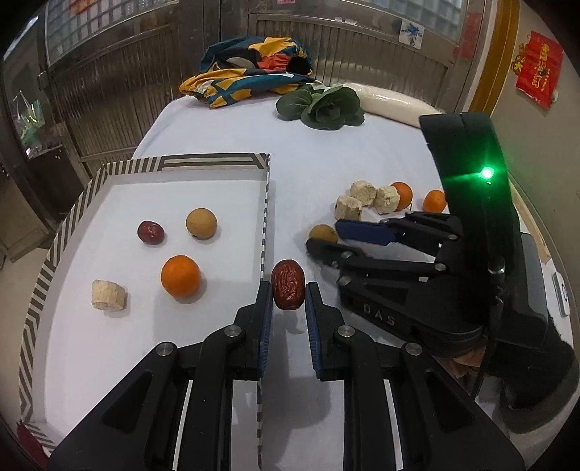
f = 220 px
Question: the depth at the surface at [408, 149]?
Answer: About 33.9 centimetres.

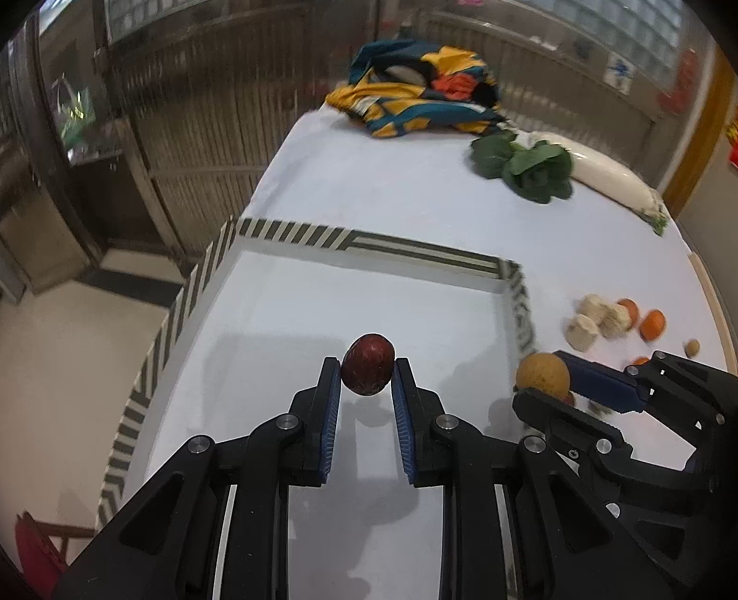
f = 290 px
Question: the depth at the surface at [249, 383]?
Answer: About 16.5 centimetres.

